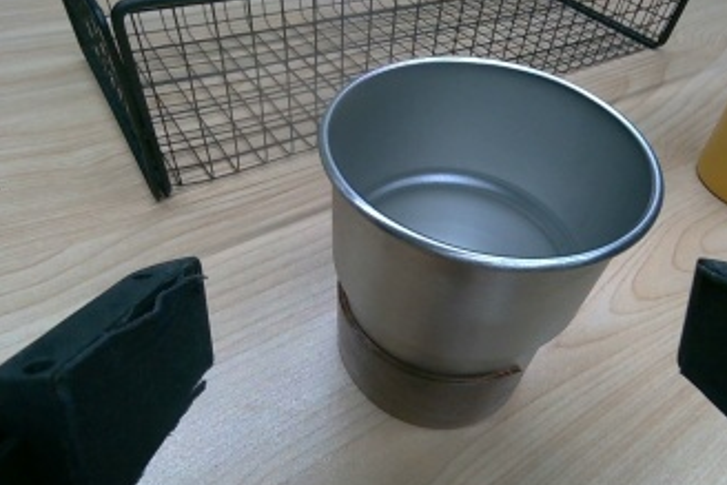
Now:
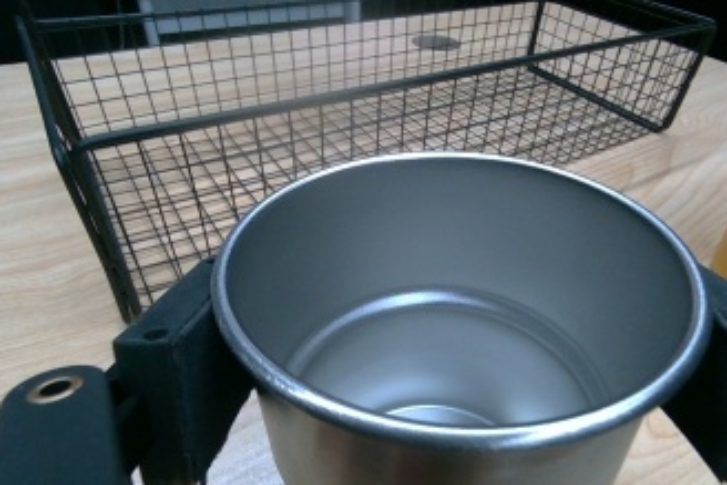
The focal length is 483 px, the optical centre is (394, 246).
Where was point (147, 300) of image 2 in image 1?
[175, 180]
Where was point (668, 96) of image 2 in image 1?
[665, 9]
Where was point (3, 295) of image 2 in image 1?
[33, 174]
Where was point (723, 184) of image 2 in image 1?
[712, 97]
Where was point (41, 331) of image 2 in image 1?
[75, 205]
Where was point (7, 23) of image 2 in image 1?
out of view
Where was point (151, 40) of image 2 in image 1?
out of view
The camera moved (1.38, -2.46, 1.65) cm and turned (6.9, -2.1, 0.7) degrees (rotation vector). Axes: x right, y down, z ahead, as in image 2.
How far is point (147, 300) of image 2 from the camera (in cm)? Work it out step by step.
Match in image 1: (175, 180)
Lens distortion: small
Without the rotation = (175, 180) rotated by (-6.9, 2.1, -0.7) degrees = (197, 242)
Shift in y = 242 - 300 = -58 px
Pixels from centre = 242 - 246 = -4 px
Depth = (focal length × move down - pixels from centre × move ahead) / shift = (483 × (-2.46) - (-4) × 1.65) / (-58) = (-1188.18 - (-6.6)) / (-58) = -1181.58 / (-58) = 20.4 cm
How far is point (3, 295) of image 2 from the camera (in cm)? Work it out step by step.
Match in image 1: (33, 174)
Lens distortion: small
Without the rotation = (33, 174) rotated by (-6.9, 2.1, -0.7) degrees = (63, 238)
Shift in x = 63 - 3 = 60 px
Pixels from centre = 63 - 394 = -331 px
Depth = (focal length × move right - pixels from centre × move ahead) / shift = (483 × 1.38 - (-331) × 1.65) / 60 = (666.54 - (-546.15)) / 60 = 1212.69 / 60 = 20.2 cm
